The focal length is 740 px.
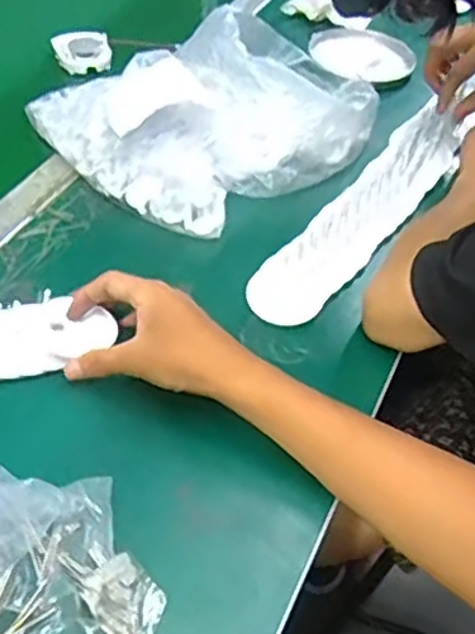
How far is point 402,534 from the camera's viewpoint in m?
0.450

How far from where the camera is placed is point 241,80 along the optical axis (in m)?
0.719

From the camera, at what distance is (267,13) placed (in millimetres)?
1003

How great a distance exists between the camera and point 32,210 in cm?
67.5

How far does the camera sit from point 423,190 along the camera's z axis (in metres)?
0.728

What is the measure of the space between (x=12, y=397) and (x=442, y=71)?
53.4cm

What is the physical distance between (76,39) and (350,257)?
0.443 m

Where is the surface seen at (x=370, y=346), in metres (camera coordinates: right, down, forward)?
(0.105, 0.024, 0.588)

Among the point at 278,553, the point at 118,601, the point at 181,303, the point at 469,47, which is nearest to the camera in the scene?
the point at 118,601

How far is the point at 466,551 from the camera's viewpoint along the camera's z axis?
0.425 meters

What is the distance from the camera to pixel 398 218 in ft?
2.319

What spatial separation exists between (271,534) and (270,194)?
14.13 inches

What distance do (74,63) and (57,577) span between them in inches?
24.63

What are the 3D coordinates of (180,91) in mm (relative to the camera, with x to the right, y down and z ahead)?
(-53, -208, 706)

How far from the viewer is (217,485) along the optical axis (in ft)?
1.595

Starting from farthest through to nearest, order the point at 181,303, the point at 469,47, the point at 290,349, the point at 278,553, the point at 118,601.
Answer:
the point at 469,47, the point at 290,349, the point at 181,303, the point at 278,553, the point at 118,601

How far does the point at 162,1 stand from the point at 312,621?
1.543 meters

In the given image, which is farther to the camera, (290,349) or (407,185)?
(407,185)

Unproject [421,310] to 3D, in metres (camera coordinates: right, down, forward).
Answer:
(0.133, -0.004, 0.541)

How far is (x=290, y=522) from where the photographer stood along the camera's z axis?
0.465m

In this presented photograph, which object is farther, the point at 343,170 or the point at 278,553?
the point at 343,170

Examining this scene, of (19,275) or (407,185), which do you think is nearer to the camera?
(19,275)

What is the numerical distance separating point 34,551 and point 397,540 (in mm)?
225
